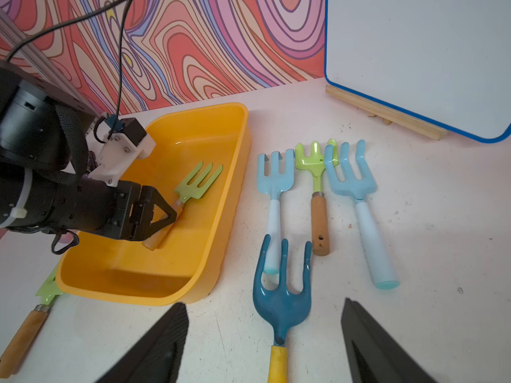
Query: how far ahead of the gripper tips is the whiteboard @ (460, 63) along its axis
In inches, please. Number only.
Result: 8.9
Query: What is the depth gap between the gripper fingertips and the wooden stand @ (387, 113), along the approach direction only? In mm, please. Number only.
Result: 306
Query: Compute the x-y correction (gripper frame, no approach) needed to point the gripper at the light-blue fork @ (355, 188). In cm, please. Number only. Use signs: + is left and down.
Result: (-12.9, 5.2)
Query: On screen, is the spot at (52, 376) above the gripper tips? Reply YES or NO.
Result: NO
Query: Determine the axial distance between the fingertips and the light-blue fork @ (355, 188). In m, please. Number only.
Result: 0.227
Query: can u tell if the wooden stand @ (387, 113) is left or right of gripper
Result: right
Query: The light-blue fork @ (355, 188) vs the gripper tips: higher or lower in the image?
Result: higher
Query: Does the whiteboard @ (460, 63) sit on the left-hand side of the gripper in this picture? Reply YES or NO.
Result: NO
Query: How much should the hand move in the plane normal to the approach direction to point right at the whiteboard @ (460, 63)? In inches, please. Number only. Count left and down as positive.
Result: (-8.8, -4.0)
